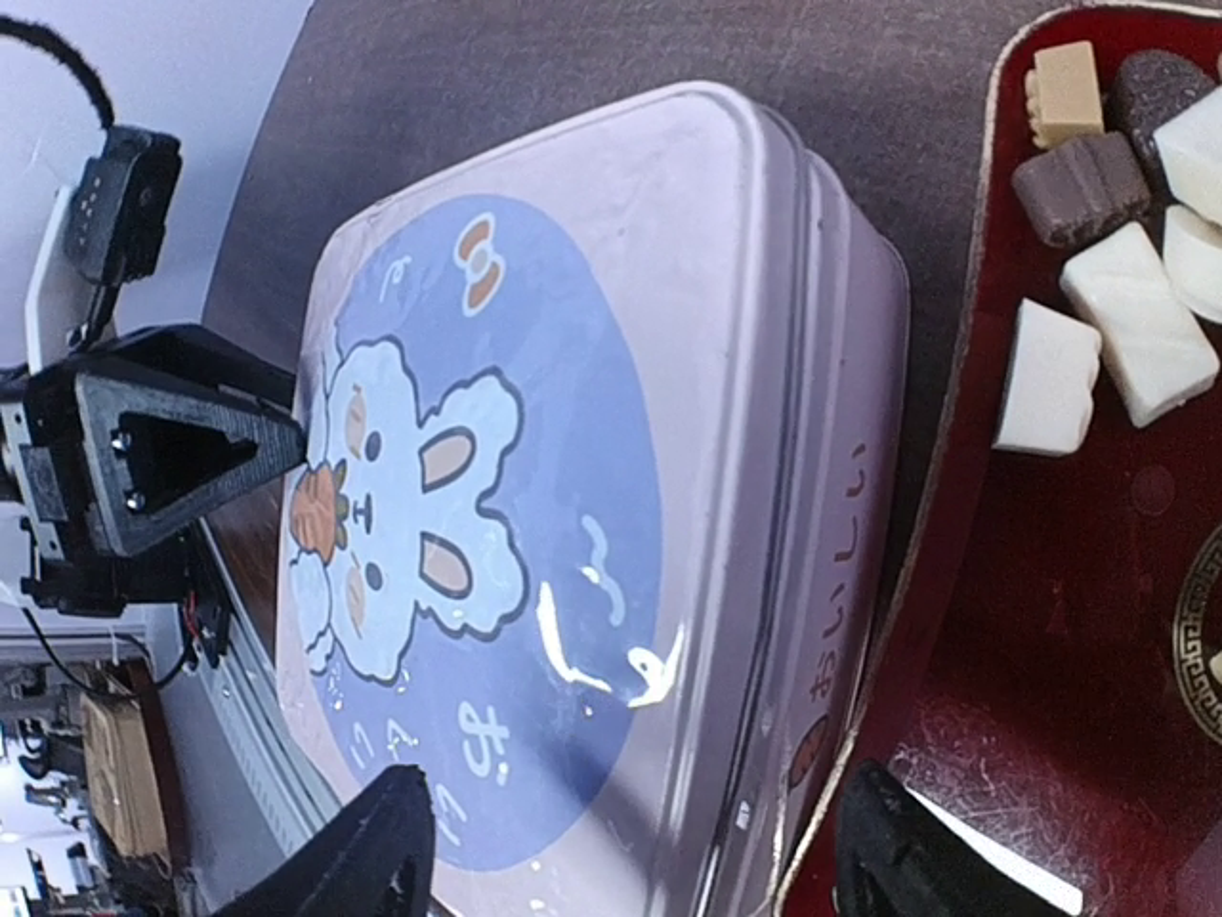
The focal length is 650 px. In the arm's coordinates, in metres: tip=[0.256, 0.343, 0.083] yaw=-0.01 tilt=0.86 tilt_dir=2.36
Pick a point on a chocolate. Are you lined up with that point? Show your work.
Chocolate: pixel (1079, 190)
Spot straight below the gripper: (634, 800)
Error right in the picture ≈ 0.075 m
Error up in the picture ≈ 0.103 m
Picture right, in the arm's axes = (cos(yaw), sin(yaw)) = (cos(-0.01), sin(-0.01)) = (1.000, -0.010)
Picture up, in the arm's axes = (-sin(yaw), cos(yaw)) = (0.010, 1.000)
Move = error right × picture right + error up × picture up = 0.075 × (1.000, -0.010) + 0.103 × (0.010, 1.000) = (0.076, 0.102) m
New position = tip + move = (0.256, 0.343) + (0.076, 0.102) = (0.332, 0.445) m
Length of the move = √(0.076² + 0.102²) = 0.127 m
Lined up (within 0.02 m)? 0.127 ≥ 0.02, so no
